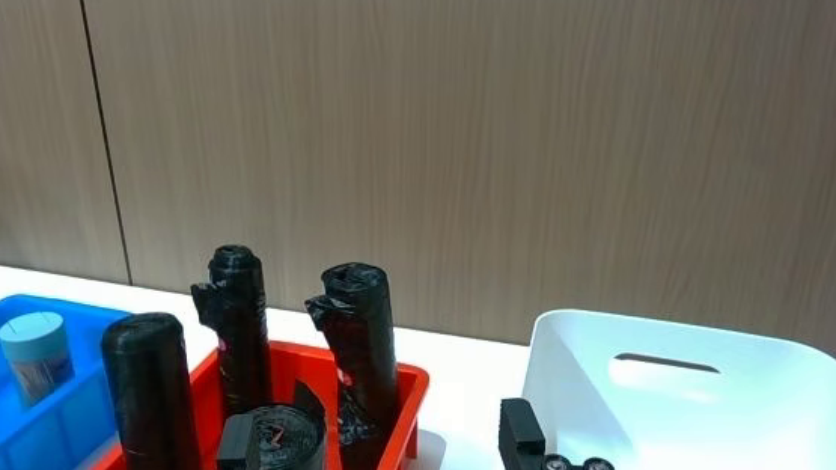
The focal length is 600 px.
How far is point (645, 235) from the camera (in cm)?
55.0
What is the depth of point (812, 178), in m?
0.491
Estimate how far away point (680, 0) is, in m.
0.477
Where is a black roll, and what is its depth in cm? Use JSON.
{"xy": [145, 354], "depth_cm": 32.5}
